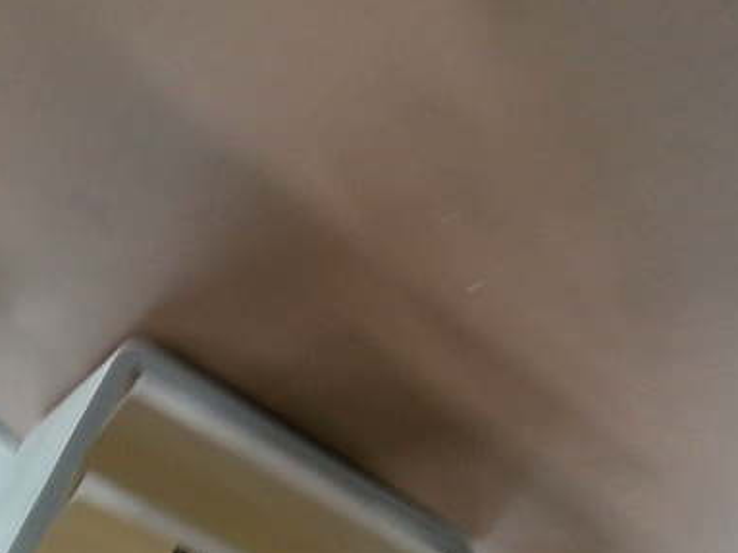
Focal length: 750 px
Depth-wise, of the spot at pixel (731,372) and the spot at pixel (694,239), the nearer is the spot at pixel (694,239).
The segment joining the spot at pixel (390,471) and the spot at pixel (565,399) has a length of 7in.
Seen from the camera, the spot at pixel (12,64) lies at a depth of 11in.
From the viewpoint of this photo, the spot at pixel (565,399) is 13in away.
